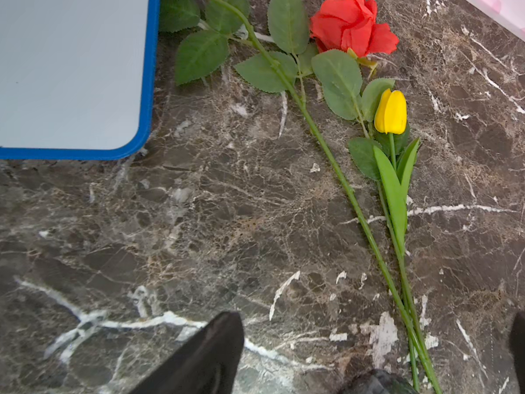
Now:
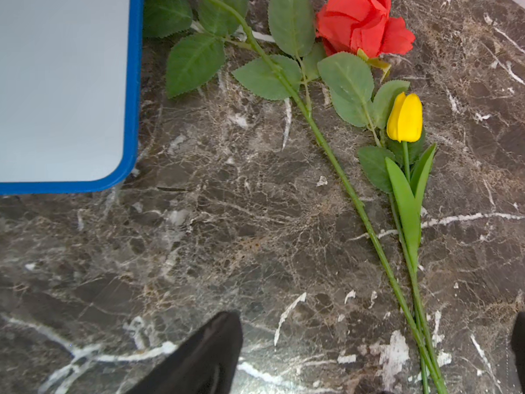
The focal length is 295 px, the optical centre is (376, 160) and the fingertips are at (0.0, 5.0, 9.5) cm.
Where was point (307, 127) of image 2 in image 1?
[301, 118]
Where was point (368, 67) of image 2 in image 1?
[356, 64]
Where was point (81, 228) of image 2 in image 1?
[92, 200]
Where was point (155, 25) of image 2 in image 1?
[167, 21]
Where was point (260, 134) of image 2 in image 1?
[258, 123]
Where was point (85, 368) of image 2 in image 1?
[90, 332]
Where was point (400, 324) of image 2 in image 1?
[389, 305]
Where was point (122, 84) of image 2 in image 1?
[139, 66]
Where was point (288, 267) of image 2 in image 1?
[283, 246]
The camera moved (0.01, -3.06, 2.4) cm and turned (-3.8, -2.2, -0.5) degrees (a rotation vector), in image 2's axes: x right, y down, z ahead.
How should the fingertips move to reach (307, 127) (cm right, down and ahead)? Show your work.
Match in image 1: (301, 118)
Lens distortion: small
Corrected for the turn = (301, 118) rotated by (3.8, 2.2, 0.5) degrees = (313, 98)
Disparity in y = 98 - 127 = -29 px
Pixels from centre = 98 - 160 = -62 px
Depth = (focal length * move down - pixels from centre * move ahead) / disparity = (295 * (-3.06) - (-62) * 2.4) / (-29) = (-902.7 - (-148.8)) / (-29) = -753.9 / (-29) = 26.0 cm
Right of the camera ≈ -6.1 cm
Down from the camera ≈ -2.7 cm
From the fingertips = (right, down, depth) - fingertips = (-6.1, -2.7, 26.0) - (0.0, 5.0, 9.5) = (-6.1, -7.7, 16.5) cm
Is that point where the fingertips would close? no
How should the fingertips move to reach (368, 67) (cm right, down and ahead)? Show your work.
Match in image 1: (356, 64)
Lens distortion: small
Corrected for the turn = (356, 64) rotated by (3.8, 2.2, 0.5) degrees = (368, 42)
Disparity in y = 42 - 67 = -25 px
Pixels from centre = 42 - 160 = -118 px
Depth = (focal length * move down - pixels from centre * move ahead) / disparity = (295 * (-3.06) - (-118) * 2.4) / (-25) = (-902.7 - (-283.2)) / (-25) = -619.5 / (-25) = 24.8 cm
Right of the camera ≈ -0.7 cm
Down from the camera ≈ -7.3 cm
From the fingertips = (right, down, depth) - fingertips = (-0.7, -7.3, 24.8) - (0.0, 5.0, 9.5) = (-0.7, -12.3, 15.3) cm
Is that point where the fingertips would close? no
